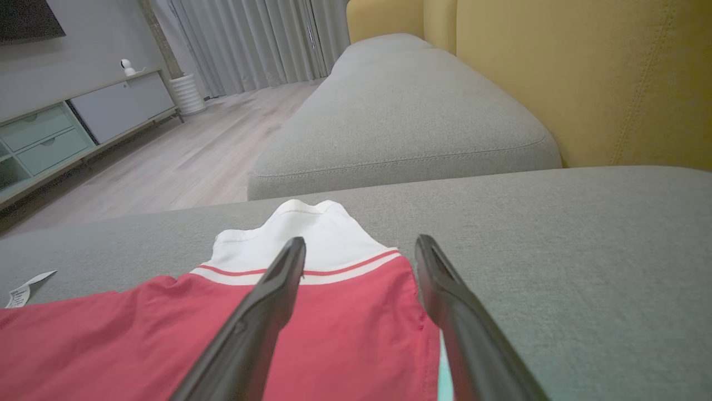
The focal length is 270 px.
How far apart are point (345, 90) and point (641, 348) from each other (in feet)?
2.520

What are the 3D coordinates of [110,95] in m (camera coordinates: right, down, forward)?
(-1.791, -0.928, 1.915)

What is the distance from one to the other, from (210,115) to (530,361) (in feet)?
10.395

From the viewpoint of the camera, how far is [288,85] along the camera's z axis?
125.93 inches

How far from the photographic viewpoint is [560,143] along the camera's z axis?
17.96 inches

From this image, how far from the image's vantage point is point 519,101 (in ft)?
1.950

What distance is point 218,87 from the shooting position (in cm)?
344.2

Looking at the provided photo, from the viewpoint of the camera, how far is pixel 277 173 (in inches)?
19.06

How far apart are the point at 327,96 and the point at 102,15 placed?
2.831 meters

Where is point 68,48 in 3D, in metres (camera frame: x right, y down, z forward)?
(-2.153, -1.304, 1.901)

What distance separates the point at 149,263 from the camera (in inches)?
9.83

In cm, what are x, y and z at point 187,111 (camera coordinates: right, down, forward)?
(-175.5, -116.0, 279.7)

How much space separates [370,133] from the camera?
48.4cm

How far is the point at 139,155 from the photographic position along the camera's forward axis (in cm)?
199.9

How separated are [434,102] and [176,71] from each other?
3.234 m

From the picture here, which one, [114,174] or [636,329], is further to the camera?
[114,174]

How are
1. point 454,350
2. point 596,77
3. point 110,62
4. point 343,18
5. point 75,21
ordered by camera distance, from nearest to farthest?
1. point 454,350
2. point 596,77
3. point 75,21
4. point 110,62
5. point 343,18

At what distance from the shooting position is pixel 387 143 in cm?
45.8

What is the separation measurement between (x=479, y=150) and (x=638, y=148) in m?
0.202

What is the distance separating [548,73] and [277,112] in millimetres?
2147

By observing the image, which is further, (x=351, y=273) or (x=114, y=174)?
(x=114, y=174)

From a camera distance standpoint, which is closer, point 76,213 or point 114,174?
point 76,213

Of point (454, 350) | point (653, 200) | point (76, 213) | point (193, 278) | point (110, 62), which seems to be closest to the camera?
point (454, 350)
